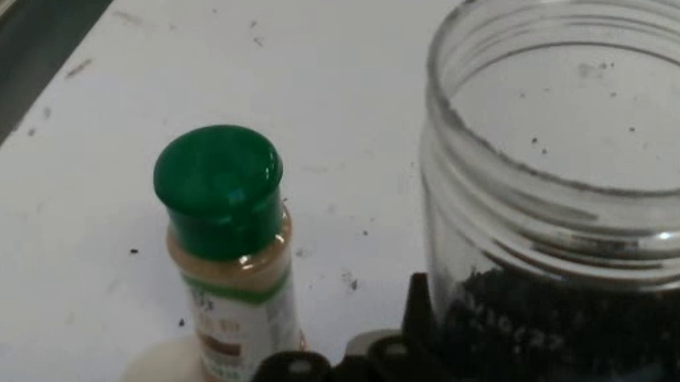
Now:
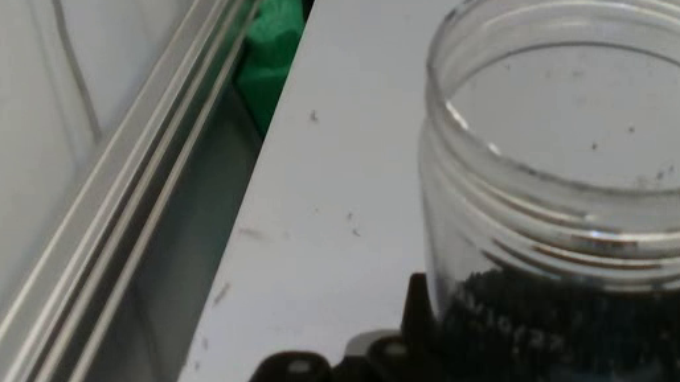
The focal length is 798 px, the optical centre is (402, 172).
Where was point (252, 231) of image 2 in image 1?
[128, 15]
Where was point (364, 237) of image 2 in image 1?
[265, 46]
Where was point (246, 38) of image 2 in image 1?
out of view
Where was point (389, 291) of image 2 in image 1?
[285, 102]
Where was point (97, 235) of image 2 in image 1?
out of view
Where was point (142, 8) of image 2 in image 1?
out of view
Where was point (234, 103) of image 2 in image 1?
out of view
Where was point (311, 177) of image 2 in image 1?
out of view
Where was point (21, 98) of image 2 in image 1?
out of view
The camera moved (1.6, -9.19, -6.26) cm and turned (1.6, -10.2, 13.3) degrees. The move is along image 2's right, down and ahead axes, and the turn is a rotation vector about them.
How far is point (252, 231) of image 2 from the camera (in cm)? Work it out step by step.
In image 1: (128, 15)
Lens distortion: small
Corrected for the turn = (128, 15) rotated by (-1.6, 10.2, -13.3) degrees = (254, 92)
Parallax in y = 92 - 231 = -139 px
Pixels from centre = 92 - 172 = -80 px
Depth = (focal length · move down - pixels from centre · move ahead) / parallax = (798 · (-9.19) - (-80) · (-6.26)) / (-139) = (-7333.62 - 500.8) / (-139) = -7834.42 / (-139) = 56.4 cm
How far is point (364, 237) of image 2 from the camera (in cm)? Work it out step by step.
In image 1: (265, 46)
Lens distortion: small
Corrected for the turn = (265, 46) rotated by (-1.6, 10.2, -13.3) degrees = (385, 88)
Parallax in y = 88 - 237 = -149 px
Pixels from centre = 88 - 172 = -84 px
Depth = (focal length · move down - pixels from centre · move ahead) / parallax = (798 · (-9.19) - (-84) · (-6.26)) / (-149) = (-7333.62 - 525.84) / (-149) = -7859.46 / (-149) = 52.7 cm
